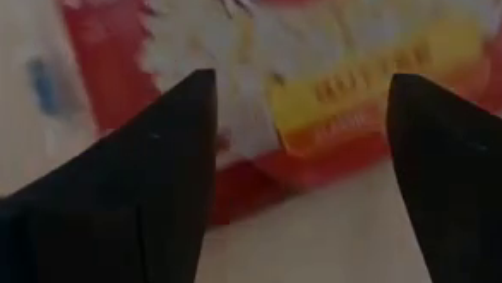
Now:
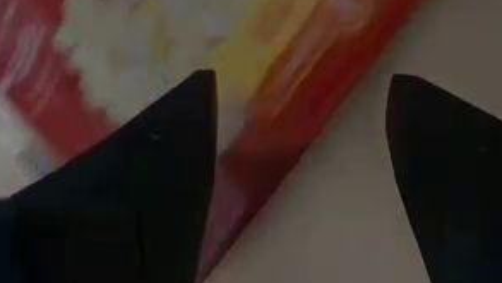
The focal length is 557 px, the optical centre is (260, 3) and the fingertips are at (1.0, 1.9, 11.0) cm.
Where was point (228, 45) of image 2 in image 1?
[290, 88]
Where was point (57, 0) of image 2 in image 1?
out of view
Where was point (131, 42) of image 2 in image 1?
[212, 40]
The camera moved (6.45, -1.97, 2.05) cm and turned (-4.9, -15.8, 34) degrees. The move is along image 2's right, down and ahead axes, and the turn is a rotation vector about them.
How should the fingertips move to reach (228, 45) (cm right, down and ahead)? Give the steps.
Same point in image 1: (290, 88)
Lens distortion: small
With the camera's turn undone = (290, 88) rotated by (4.9, 15.8, -34) degrees = (472, -33)
Shift in x = 472 - 228 = 244 px
Pixels from centre = 472 - 260 = 212 px
Depth = (focal length × move right - pixels from centre × move ahead) / shift = (557 × 6.45 - 212 × 2.05) / 244 = (3592.65 - 434.6) / 244 = 3158.05 / 244 = 12.9 cm
Right of the camera = (x - centre x) × depth / focal length = (228 - 260) × 12.9 / 557 = -0.7 cm
Down from the camera = (y - centre y) × depth / focal length = (45 - 3) × 12.9 / 557 = 1.0 cm
From the fingertips = (right, down, depth) - fingertips = (-0.7, 1.0, 12.9) - (1.0, 1.9, 11.0) = (-1.7, -0.9, 1.9) cm
Between the fingers? no
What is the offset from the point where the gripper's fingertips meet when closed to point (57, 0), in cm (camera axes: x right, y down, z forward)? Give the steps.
Same point in image 1: out of view, so can't triangulate
Depth by eye ≈ 14.6 cm
Right of the camera = (x - centre x) × depth / focal length = (57 - 260) × 14.6 / 557 = -5.3 cm
Down from the camera = (y - centre y) × depth / focal length = (0 - 3) × 14.6 / 557 = -0.1 cm
From the fingertips = (right, down, depth) - fingertips = (-5.3, -0.1, 14.6) - (1.0, 1.9, 11.0) = (-6.3, -2.0, 3.6) cm
Between the fingers? no
